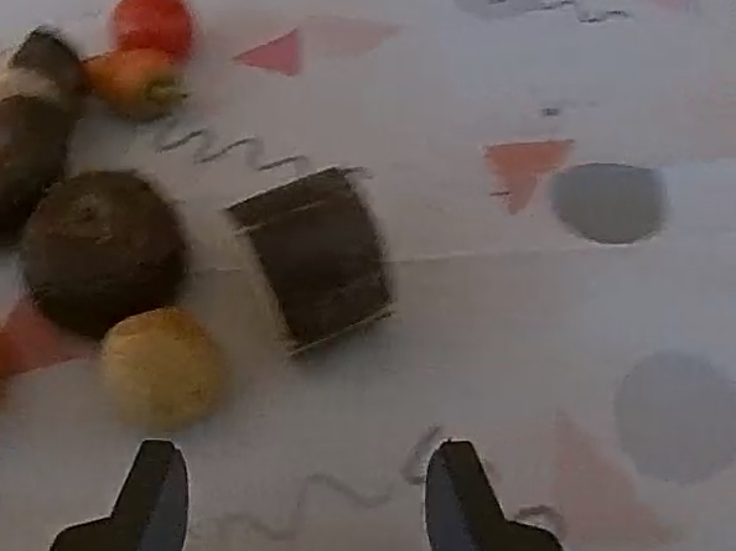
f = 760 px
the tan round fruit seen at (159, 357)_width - 2.5 cm.
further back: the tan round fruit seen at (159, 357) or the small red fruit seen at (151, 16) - The small red fruit.
